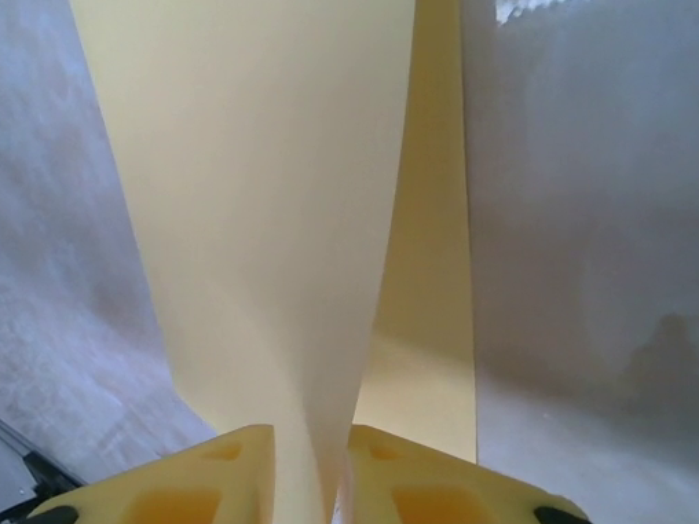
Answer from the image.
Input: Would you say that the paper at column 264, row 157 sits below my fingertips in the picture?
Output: no
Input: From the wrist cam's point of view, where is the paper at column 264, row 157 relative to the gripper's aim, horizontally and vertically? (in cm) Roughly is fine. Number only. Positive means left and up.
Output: 1, 4
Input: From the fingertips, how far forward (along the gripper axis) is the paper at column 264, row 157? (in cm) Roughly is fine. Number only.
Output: 4
